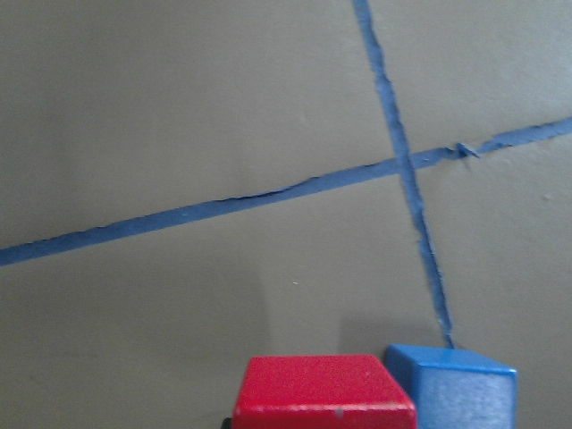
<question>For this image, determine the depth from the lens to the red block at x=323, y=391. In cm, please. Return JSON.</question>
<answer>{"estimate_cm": 12.9}</answer>
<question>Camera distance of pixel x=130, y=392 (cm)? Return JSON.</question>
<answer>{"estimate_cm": 23.1}</answer>
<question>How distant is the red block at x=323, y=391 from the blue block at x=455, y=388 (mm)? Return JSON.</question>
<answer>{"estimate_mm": 90}</answer>
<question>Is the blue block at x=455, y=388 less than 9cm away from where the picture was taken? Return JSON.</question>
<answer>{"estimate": false}</answer>
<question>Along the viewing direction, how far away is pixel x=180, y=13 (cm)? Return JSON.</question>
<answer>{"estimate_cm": 26.2}</answer>
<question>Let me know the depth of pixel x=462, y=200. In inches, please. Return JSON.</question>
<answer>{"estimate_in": 9.9}</answer>
